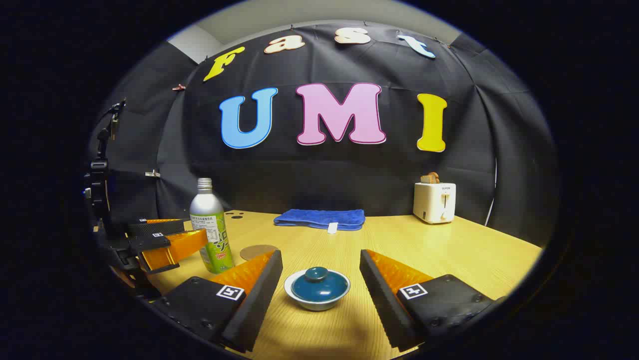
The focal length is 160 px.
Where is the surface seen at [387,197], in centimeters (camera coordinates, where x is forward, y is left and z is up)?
(68.1, -30.4, -7.0)

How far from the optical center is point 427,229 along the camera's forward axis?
0.444 meters

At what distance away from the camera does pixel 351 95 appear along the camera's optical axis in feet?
1.876

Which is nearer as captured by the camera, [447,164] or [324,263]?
[324,263]

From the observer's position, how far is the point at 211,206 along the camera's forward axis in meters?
0.195

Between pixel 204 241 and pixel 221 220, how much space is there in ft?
0.161

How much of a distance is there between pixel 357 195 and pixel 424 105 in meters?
0.571

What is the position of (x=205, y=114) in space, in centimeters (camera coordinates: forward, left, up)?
(61.6, 61.5, 42.5)

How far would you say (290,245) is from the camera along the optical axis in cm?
40.4

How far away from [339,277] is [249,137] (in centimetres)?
70.5

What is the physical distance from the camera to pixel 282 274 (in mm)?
246

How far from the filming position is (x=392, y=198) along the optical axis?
2.226ft

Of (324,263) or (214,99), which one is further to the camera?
(214,99)

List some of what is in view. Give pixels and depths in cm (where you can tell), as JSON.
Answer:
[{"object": "teacup", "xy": [317, 288], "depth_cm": 12.9}, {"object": "folded blue towel", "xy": [320, 219], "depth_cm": 62.4}, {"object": "white toaster", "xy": [434, 201], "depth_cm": 47.1}, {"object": "round brown coaster", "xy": [257, 251], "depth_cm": 33.7}, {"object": "bottle", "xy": [212, 227], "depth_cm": 18.6}, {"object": "table", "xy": [449, 249]}]

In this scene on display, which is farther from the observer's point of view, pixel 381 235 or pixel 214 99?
pixel 214 99

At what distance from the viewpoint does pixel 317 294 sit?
0.124 metres

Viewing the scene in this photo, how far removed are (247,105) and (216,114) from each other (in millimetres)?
190

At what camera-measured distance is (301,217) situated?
2.116 feet
